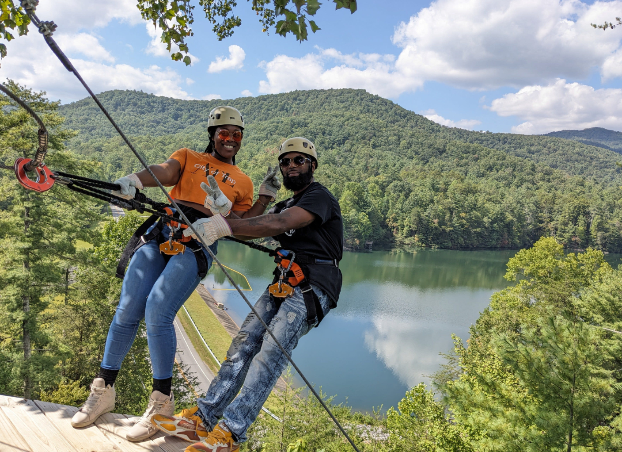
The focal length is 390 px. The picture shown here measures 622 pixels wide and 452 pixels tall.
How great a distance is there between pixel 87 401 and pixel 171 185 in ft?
5.10

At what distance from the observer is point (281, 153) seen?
10.1 ft

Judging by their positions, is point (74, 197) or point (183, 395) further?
point (183, 395)

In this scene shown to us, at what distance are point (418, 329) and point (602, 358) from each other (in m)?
20.8

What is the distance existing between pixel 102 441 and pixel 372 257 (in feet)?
170

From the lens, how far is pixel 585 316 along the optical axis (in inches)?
752

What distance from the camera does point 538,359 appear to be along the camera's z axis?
7.34 meters

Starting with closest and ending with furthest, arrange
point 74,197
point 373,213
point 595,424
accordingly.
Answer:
point 595,424
point 74,197
point 373,213

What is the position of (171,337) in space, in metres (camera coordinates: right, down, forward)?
(-0.91, 0.72, 2.55)

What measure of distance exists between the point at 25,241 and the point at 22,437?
11.4 metres

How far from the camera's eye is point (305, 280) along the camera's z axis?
268 centimetres

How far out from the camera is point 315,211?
2570mm

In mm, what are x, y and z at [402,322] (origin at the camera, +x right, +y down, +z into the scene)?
(6594, 6912, 28344)

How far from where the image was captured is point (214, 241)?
268cm

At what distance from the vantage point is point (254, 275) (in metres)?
37.4

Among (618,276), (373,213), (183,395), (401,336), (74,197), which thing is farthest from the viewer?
(373,213)

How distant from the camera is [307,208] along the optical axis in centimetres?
257

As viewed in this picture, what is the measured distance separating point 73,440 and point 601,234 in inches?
3339

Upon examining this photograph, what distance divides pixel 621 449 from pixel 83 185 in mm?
9941

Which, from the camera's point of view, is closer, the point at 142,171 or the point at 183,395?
the point at 142,171

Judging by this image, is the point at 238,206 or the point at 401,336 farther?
the point at 401,336

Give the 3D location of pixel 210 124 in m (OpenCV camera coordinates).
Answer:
(-0.80, -0.80, 3.10)

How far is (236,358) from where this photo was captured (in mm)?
2660
